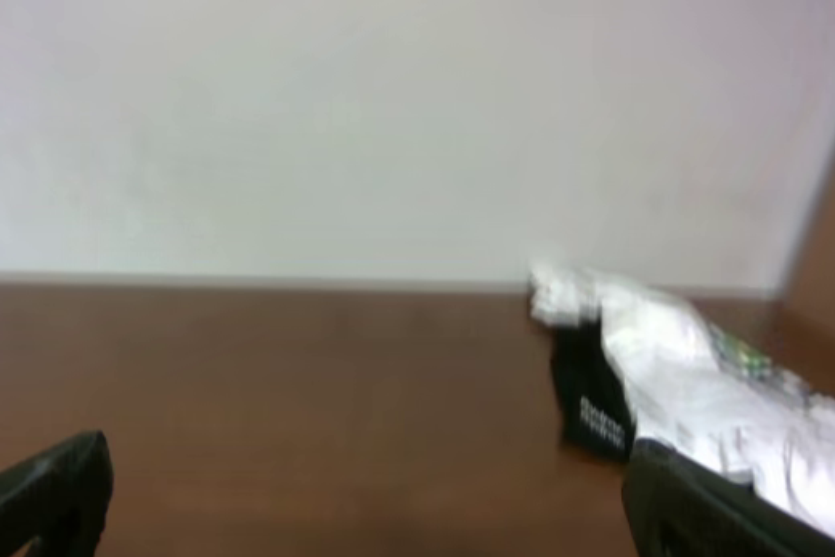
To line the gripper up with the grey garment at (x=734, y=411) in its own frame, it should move 26 cm to the right and 17 cm down.
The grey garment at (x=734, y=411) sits 39 cm from the gripper's fingertips.
